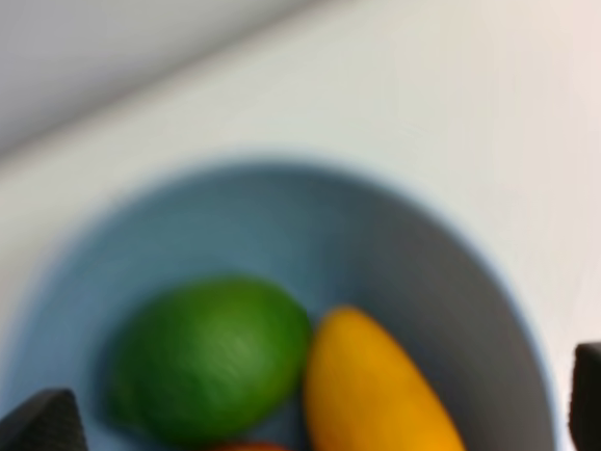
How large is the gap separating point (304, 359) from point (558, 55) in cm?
27.8

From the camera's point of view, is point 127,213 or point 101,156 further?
point 101,156

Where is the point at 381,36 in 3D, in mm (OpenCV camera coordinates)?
(50, -116, 391)

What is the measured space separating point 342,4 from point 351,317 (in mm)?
216

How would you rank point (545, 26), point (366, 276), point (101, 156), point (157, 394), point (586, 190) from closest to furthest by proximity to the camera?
point (157, 394) < point (366, 276) < point (101, 156) < point (586, 190) < point (545, 26)

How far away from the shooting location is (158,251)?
0.908 ft

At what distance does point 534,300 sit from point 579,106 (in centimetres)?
13.6

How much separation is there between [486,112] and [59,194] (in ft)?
0.82

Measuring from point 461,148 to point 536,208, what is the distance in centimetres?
5.7

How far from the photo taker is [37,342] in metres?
0.23

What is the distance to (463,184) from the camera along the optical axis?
0.37 m

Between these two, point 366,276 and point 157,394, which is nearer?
point 157,394

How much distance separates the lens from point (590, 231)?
376 mm

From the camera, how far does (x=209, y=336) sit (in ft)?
0.80

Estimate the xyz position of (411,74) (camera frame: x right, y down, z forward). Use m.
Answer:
(0.068, -0.092, 0.387)

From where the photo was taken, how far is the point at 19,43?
31.1 cm

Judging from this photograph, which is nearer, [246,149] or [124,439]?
[124,439]

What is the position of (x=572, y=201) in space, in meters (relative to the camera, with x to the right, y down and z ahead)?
(0.164, -0.015, 0.380)

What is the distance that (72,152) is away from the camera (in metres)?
0.33

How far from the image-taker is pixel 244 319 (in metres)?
0.25

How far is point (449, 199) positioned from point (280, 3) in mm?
185

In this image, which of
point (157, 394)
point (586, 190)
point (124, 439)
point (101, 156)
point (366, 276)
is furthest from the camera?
point (586, 190)

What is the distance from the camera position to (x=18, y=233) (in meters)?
0.31
